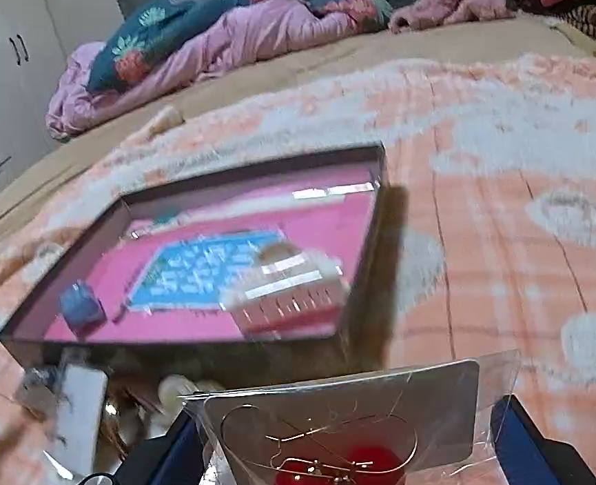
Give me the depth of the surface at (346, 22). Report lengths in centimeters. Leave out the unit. 141.2
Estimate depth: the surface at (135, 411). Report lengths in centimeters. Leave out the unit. 22.8
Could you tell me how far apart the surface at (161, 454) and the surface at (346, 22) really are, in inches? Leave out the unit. 62.9
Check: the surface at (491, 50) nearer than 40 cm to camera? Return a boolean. False
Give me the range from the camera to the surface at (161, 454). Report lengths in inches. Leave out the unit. 3.2
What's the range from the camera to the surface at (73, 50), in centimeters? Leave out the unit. 253.4
